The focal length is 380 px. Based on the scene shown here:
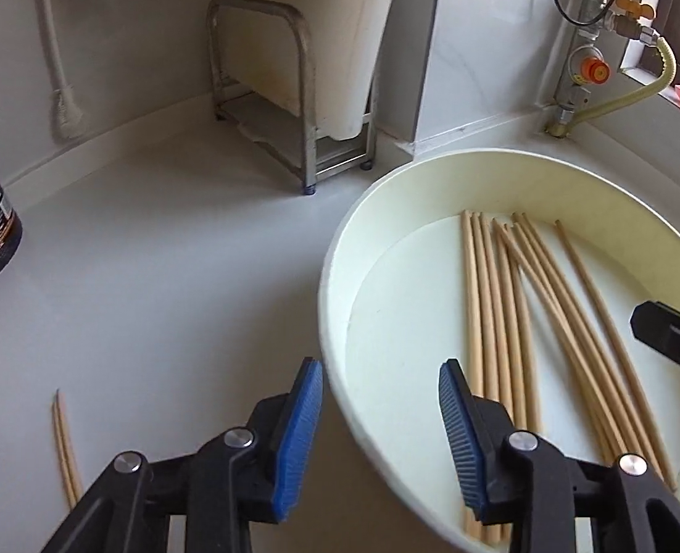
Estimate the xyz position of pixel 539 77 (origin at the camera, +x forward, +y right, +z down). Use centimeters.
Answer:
(40.1, 25.9, -26.7)

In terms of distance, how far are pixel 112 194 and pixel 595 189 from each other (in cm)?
46.8

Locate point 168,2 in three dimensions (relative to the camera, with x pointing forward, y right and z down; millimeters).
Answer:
(313, -204, -304)

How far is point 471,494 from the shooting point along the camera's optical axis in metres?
0.071

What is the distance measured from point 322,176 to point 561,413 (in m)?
0.276

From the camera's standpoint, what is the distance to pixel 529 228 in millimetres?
281

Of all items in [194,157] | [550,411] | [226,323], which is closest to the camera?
[550,411]

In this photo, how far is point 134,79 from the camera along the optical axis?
0.353m

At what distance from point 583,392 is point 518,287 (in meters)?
0.085

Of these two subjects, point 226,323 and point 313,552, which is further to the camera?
point 226,323

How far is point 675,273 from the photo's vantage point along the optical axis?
0.215 m

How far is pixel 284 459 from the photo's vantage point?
0.076 m

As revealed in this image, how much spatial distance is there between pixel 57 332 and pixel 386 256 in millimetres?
270

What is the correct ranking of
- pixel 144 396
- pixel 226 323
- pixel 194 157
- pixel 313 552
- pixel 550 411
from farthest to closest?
pixel 194 157, pixel 226 323, pixel 144 396, pixel 550 411, pixel 313 552

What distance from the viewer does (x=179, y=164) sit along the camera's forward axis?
1.260 ft

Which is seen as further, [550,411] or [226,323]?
[226,323]

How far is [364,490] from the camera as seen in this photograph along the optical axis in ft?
0.607

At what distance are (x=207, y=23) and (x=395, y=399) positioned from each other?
0.433 meters

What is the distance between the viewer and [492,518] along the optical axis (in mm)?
62

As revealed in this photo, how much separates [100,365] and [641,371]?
386 mm

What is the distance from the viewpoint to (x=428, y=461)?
0.173 m

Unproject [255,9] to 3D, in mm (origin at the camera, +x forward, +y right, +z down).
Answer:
(263, -80, -229)

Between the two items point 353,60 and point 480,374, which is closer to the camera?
point 480,374
